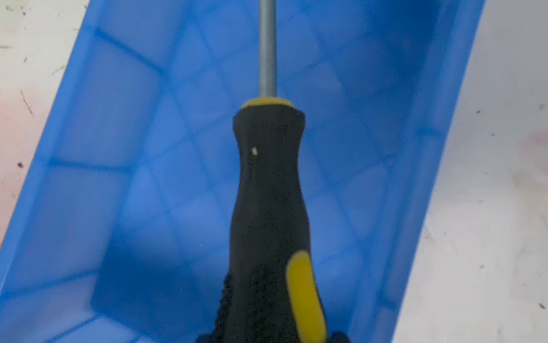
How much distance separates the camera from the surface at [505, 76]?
0.177 m
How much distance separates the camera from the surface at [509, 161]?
0.175 m
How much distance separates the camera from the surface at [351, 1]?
0.186 m
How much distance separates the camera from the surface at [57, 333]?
0.176 m
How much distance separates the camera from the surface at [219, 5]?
0.198 m
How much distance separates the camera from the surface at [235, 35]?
0.196 m
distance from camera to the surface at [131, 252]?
0.199 m
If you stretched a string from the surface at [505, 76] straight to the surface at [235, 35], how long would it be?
0.123 m
